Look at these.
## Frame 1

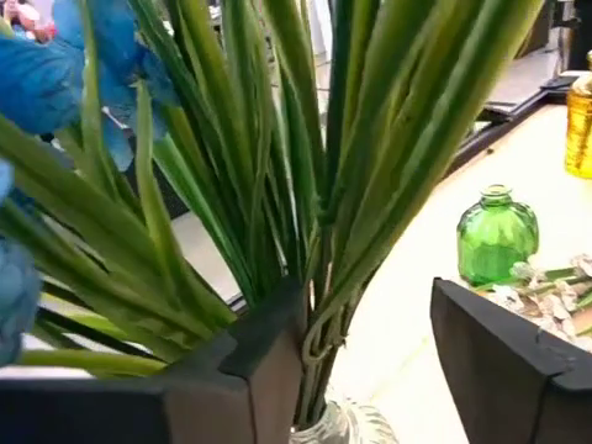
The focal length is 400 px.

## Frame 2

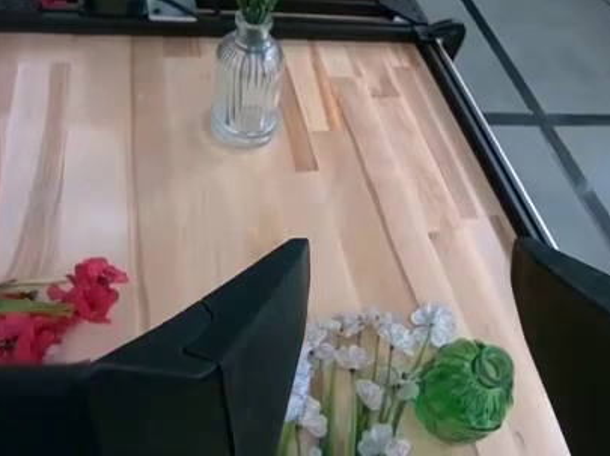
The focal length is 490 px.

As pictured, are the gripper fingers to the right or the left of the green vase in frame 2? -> left
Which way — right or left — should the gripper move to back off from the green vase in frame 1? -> left
